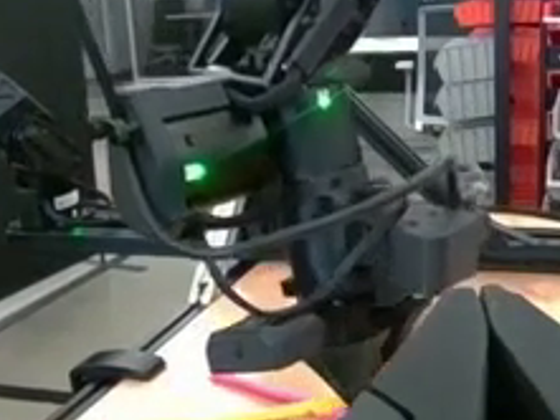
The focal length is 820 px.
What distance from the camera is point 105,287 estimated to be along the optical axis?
311.1 centimetres

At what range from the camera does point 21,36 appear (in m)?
2.77

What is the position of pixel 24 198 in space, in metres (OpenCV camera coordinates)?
(-0.250, -0.012, 0.857)

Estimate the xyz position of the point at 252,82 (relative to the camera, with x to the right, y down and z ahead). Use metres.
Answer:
(-0.012, -0.062, 0.401)

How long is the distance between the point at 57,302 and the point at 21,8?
1.00 meters

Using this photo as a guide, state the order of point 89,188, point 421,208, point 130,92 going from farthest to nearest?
point 89,188
point 421,208
point 130,92

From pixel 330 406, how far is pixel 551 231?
34.3 centimetres

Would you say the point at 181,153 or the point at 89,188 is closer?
the point at 181,153

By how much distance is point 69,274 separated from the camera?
10.631 ft

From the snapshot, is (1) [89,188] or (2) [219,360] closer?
(2) [219,360]

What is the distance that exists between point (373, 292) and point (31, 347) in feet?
7.88

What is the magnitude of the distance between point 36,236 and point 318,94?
53.6 centimetres

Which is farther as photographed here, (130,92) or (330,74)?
(330,74)

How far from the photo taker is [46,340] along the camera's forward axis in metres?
2.70

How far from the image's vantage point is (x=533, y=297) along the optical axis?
0.64 metres

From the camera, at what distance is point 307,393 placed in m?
0.52

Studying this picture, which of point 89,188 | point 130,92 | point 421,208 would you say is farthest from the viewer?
point 89,188

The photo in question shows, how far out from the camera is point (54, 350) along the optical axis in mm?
2617

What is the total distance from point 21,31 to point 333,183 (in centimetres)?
255.8

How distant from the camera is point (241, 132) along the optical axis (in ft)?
1.33

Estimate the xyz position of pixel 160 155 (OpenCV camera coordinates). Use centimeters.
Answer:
(-5.2, -2.5, 37.7)

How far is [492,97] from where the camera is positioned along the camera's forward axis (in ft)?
8.37

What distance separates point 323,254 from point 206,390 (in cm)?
17.1
